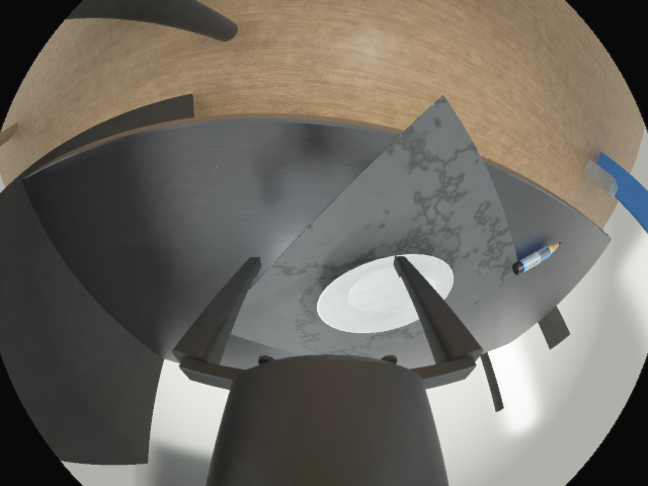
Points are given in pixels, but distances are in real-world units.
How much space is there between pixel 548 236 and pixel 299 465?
38.2 centimetres

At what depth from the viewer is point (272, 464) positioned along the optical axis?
0.02 meters

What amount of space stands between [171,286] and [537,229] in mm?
487

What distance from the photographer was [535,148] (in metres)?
0.72

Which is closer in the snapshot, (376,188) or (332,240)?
(376,188)

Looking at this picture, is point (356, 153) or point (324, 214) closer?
point (356, 153)

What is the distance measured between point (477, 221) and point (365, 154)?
13.4 cm

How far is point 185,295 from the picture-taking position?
23.6cm

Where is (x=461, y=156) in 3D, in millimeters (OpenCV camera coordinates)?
(103, -65, 127)

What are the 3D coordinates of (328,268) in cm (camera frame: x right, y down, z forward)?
(0.4, 2.5, 20.4)

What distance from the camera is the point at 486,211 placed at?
6.34 inches

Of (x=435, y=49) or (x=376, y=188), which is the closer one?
(x=376, y=188)

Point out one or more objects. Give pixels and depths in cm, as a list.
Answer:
- plate (379,295): 23.3 cm
- marker (534,258): 20.1 cm

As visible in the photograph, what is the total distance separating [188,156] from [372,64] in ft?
2.61

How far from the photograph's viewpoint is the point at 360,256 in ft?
0.64

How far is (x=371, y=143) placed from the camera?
0.12 metres

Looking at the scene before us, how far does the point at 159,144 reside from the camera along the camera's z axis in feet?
0.36

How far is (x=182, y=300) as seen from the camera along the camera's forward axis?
0.803ft
